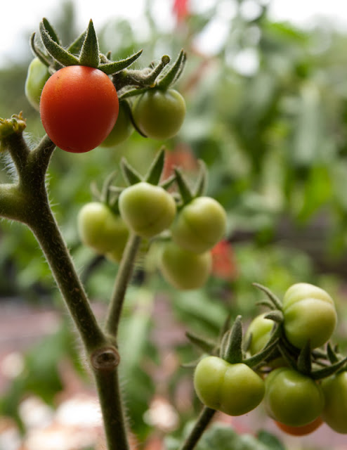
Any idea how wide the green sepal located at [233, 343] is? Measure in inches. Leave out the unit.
0.2
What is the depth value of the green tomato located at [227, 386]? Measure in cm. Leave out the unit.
20.6
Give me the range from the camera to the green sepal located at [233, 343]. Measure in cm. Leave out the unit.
21.1
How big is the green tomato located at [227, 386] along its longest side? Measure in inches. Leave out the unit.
0.8
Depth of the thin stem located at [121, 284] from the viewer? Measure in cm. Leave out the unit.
24.5
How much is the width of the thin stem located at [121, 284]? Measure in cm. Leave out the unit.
0.4
